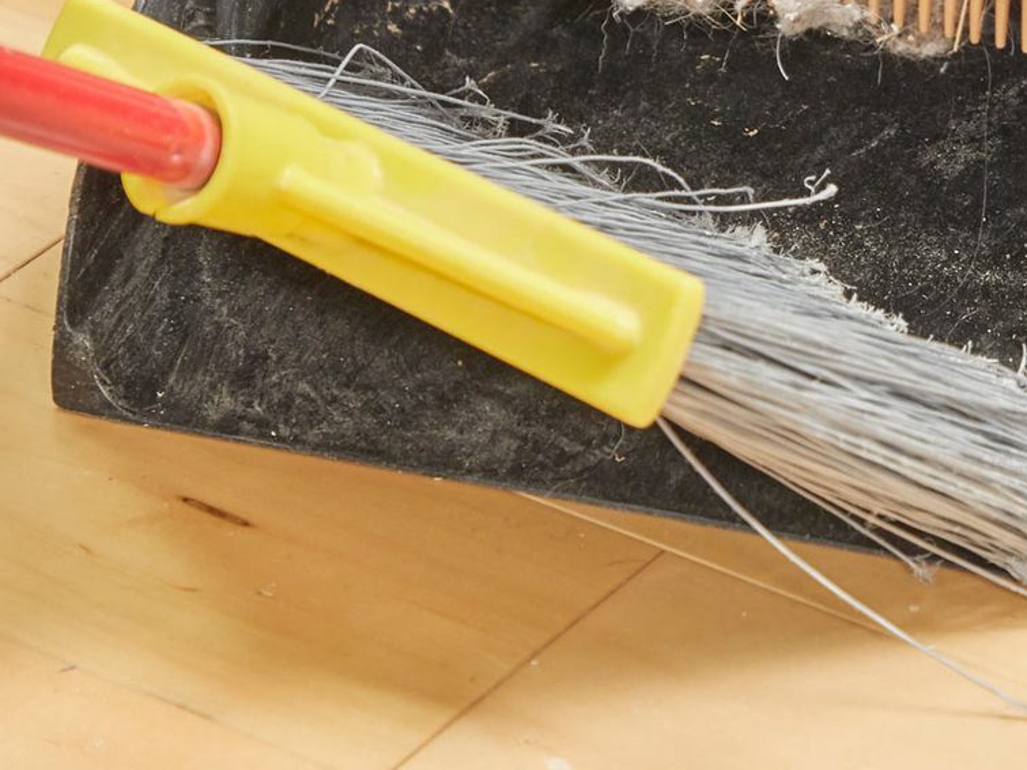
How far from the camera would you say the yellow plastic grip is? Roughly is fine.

93 centimetres

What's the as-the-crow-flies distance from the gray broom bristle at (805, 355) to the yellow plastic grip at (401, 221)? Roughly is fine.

11 centimetres

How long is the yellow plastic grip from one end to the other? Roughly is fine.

17 centimetres

